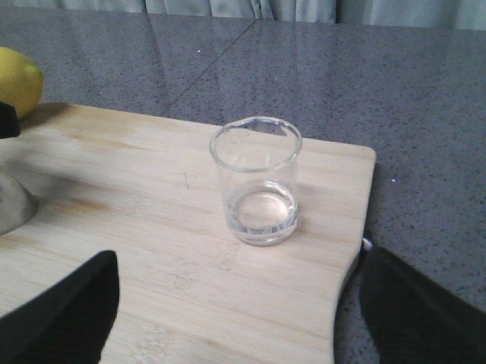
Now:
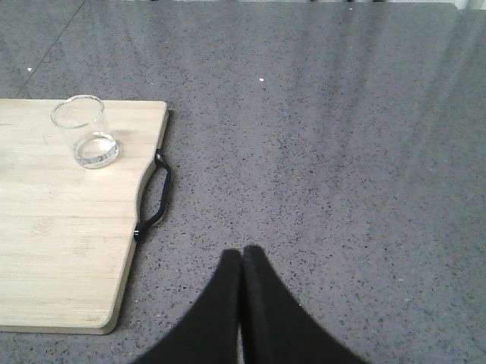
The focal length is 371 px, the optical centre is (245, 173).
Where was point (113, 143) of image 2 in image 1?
[293, 207]
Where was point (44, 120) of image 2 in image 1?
[190, 151]
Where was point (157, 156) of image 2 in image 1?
[366, 245]
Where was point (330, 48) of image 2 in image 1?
out of view
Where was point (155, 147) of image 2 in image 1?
[362, 226]
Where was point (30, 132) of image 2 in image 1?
[169, 164]
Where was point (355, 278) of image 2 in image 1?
out of view
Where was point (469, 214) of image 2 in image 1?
out of view
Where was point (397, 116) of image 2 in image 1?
out of view
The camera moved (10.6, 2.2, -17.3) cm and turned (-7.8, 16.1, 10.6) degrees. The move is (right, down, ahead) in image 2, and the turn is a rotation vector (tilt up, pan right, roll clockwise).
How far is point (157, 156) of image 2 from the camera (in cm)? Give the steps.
In image 1: (366, 245)
Lens distortion: small
Without the rotation = (366, 245) rotated by (7.8, -16.1, -10.6) degrees = (263, 179)
Shift in x = 263 - 157 = 106 px
Pixels from centre = 263 - 245 = 18 px
Depth = (focal length * move right - pixels from centre * move ahead) / shift = (371 * 10.6 - 18 * (-17.3)) / 106 = (3932.6 - (-311.4)) / 106 = 4244 / 106 = 40.0 cm
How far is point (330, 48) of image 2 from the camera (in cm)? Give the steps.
In image 1: out of view, so can't triangulate
Depth by eye: about 57.8 cm
